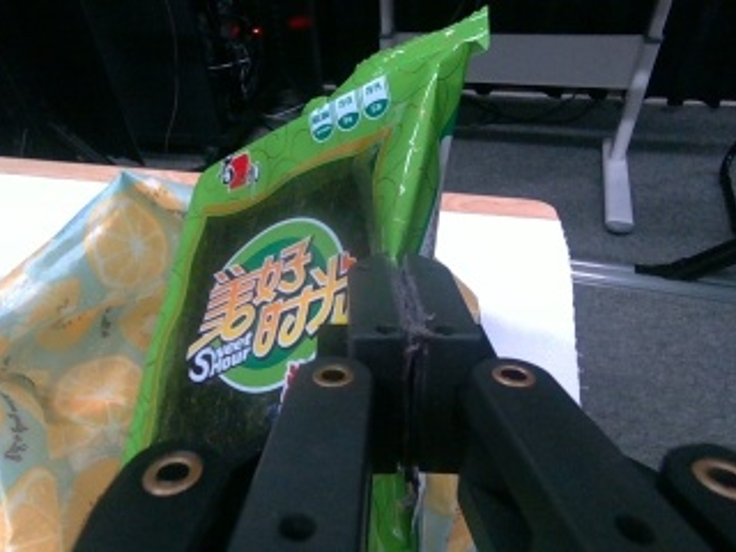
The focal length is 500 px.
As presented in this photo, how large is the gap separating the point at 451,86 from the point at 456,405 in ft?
0.23

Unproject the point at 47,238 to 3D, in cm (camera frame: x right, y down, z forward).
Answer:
(-29.4, -3.5, 44.1)

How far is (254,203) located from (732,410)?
3.814ft

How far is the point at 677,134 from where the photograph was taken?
1.81 meters

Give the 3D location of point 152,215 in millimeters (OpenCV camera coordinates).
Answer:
(-110, -31, 250)

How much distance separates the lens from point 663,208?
148.9cm

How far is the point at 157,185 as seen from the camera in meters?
0.24

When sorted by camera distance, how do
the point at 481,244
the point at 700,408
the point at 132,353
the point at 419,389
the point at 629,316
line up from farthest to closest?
the point at 629,316, the point at 700,408, the point at 481,244, the point at 132,353, the point at 419,389

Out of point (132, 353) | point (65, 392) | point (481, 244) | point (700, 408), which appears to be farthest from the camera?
point (700, 408)

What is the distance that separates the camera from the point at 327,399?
0.219 ft

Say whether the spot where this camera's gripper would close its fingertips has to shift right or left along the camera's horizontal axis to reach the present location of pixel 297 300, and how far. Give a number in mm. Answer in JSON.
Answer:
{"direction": "left", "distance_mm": 21}

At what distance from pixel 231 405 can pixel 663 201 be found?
168.1cm

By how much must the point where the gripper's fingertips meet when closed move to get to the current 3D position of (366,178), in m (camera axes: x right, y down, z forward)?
(-0.004, -0.030, 0.009)

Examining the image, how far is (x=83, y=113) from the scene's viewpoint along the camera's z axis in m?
1.53

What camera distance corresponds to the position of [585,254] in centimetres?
135.5

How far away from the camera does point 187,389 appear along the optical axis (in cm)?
14.0

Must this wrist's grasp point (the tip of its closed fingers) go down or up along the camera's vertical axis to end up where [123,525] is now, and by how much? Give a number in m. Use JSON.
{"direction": "down", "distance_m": 0.018}

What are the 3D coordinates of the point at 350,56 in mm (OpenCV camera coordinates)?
(-66, -825, 1869)

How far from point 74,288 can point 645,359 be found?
116.4 cm

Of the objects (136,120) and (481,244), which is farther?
(136,120)

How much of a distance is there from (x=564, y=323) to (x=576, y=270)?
1060 millimetres

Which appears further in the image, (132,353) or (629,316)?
(629,316)

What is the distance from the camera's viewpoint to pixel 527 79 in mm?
1631

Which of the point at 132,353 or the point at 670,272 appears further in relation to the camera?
the point at 670,272

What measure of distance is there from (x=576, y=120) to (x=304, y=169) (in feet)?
6.61

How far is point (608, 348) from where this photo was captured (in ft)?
3.71

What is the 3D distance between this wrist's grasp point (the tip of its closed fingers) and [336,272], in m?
0.01
